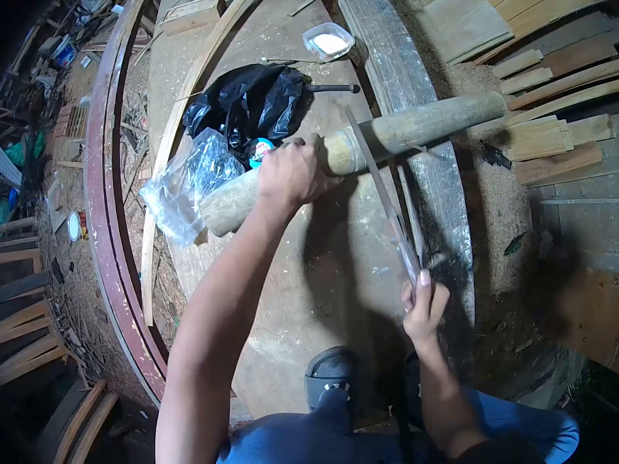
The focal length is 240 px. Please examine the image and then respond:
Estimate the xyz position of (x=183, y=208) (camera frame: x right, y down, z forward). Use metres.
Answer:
(-0.254, -0.049, 0.433)

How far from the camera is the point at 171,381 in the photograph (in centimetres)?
17.8

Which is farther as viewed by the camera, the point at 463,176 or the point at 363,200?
the point at 463,176

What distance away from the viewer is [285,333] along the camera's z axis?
468 millimetres

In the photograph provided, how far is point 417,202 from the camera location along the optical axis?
1.510 ft

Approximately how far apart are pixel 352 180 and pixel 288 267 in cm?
20.7

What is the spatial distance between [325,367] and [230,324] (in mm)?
317

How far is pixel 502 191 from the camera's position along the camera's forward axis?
3.133 feet

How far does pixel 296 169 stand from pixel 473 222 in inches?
41.83

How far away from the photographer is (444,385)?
0.271 meters

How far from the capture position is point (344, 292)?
0.468 metres

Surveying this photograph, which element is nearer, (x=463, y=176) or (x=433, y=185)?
(x=433, y=185)

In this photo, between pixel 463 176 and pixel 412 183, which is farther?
pixel 463 176

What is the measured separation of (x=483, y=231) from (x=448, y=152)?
2.686ft

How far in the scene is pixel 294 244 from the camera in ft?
1.491

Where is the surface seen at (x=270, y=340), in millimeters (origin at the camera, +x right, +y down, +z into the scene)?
(-88, 230, 467)

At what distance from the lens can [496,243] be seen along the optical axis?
3.259ft

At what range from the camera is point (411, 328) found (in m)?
0.288

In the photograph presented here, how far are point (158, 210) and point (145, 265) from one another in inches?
5.75

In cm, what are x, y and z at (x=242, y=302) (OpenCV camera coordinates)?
(-7.5, 7.7, 25.0)

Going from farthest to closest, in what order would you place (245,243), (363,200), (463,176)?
(463,176), (363,200), (245,243)

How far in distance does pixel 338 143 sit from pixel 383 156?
0.101 metres

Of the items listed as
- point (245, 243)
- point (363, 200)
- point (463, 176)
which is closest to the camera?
point (245, 243)
